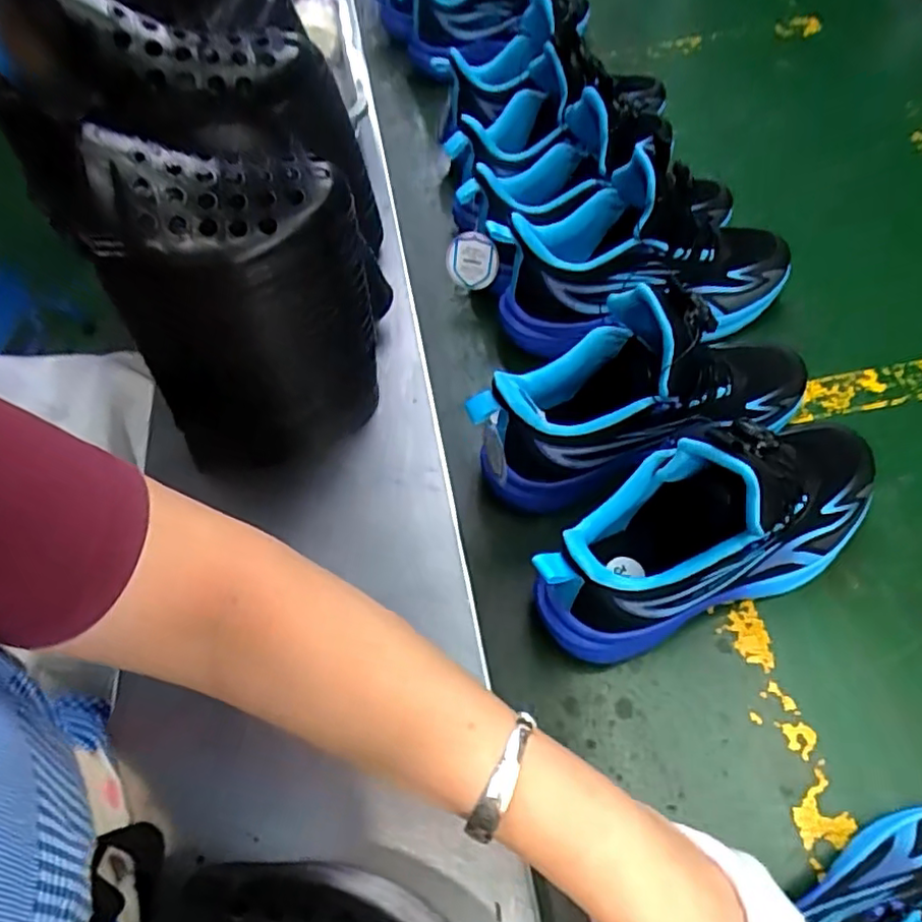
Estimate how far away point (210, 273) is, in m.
0.385
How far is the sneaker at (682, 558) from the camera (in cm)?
38.5
